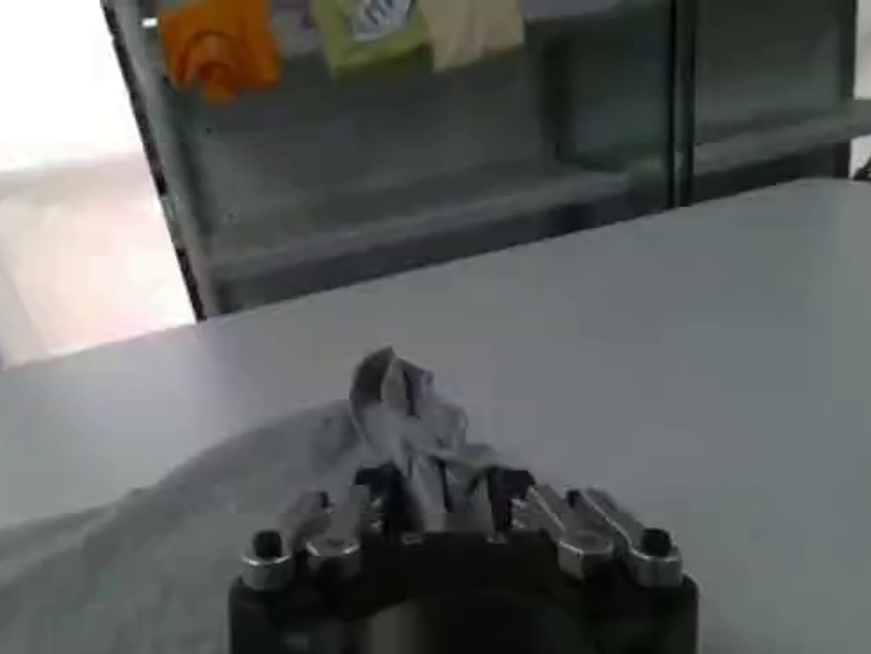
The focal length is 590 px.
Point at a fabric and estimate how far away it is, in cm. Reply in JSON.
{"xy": [218, 41], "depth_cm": 96.1}
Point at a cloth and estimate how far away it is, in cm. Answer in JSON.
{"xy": [474, 32], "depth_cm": 107.4}
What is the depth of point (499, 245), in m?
1.58
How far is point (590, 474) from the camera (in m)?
0.28
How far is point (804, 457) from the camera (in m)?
0.27
